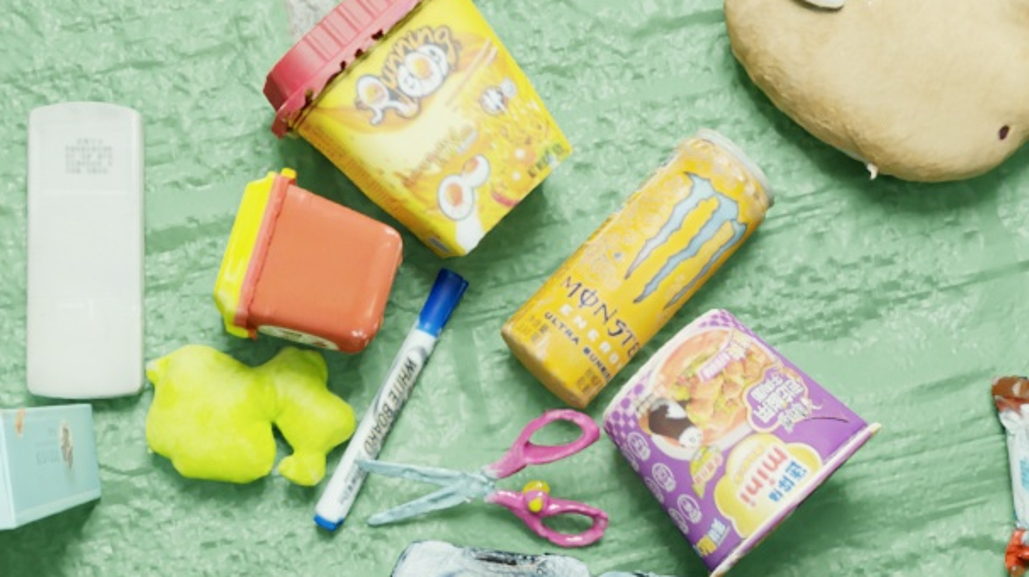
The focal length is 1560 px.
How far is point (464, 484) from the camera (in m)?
0.768
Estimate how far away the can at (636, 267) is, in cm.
78.1
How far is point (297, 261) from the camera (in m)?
0.722
